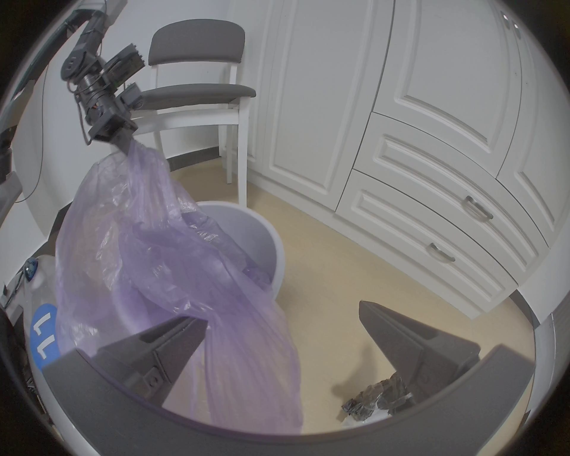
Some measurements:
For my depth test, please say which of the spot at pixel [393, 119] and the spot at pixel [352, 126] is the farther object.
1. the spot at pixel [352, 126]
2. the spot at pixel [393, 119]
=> 1
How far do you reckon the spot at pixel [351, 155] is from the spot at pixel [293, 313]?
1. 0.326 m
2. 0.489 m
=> 2
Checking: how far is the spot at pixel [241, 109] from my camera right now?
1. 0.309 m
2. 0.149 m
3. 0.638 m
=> 1
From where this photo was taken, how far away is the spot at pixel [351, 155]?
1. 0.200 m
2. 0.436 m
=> 2
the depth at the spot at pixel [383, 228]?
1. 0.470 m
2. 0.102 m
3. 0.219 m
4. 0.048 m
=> 1
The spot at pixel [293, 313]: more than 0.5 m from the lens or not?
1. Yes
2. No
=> 2
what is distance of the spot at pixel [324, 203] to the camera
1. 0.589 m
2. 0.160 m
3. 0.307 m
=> 1
